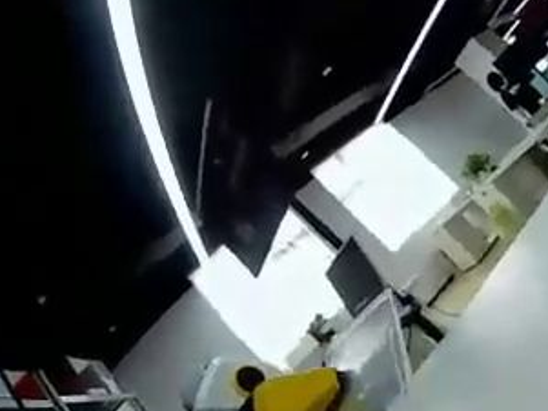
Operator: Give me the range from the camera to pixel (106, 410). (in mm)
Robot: 2928 mm
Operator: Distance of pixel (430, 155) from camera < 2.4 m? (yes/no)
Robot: no
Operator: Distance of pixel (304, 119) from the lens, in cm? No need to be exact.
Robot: 445 cm
